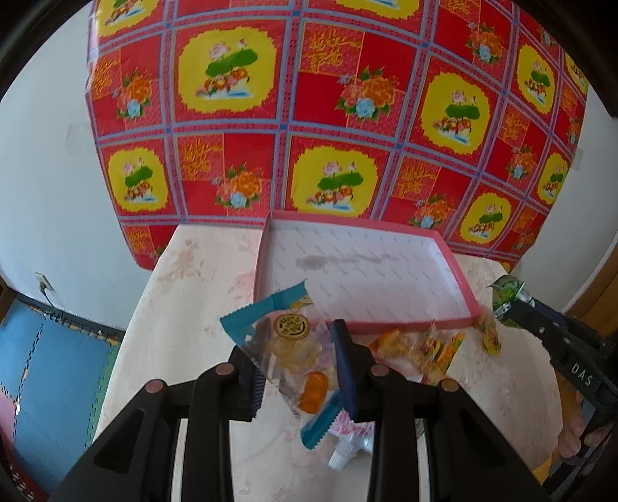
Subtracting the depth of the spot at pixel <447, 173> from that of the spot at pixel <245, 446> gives -5.1 in.
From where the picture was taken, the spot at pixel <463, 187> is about 11.4 in away.
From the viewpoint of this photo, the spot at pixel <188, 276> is 10.5 in away.
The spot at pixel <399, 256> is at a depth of 13.3 in.
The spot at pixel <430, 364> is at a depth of 7.5 in.
